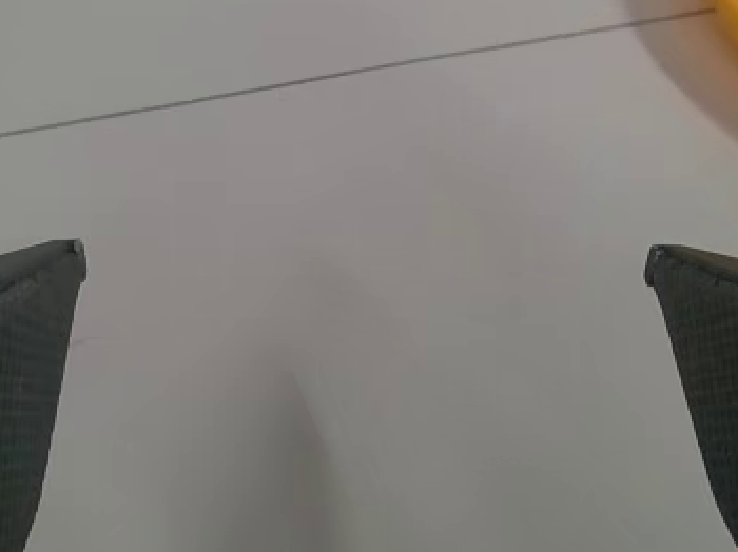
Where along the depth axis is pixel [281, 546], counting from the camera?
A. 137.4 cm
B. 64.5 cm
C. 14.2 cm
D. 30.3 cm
C. 14.2 cm

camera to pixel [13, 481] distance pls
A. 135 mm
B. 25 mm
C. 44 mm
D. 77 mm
D. 77 mm

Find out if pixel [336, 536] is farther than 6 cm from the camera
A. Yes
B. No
A. Yes

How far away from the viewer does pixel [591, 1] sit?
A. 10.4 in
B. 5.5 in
A. 10.4 in

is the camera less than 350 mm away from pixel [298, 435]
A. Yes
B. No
A. Yes

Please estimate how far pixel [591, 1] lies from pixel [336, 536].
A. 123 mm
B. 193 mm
B. 193 mm

